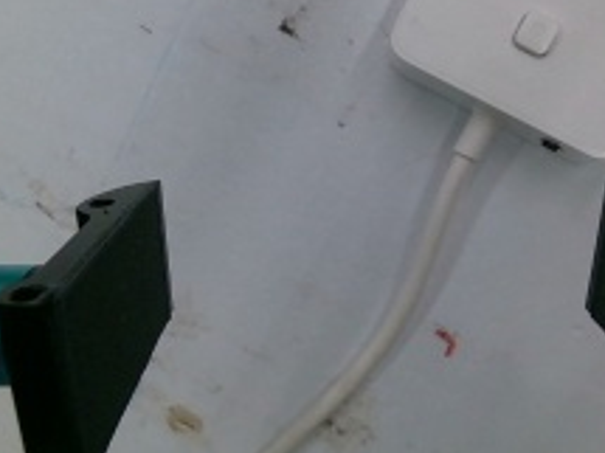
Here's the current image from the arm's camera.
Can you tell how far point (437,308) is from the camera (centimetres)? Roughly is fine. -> 24 centimetres
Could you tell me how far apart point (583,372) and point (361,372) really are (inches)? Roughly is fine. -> 3 inches
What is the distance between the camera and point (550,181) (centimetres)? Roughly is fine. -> 23 centimetres
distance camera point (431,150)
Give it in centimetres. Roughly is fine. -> 23 centimetres
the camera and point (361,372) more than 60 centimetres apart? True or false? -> False
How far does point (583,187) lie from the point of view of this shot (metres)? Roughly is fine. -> 0.22 metres
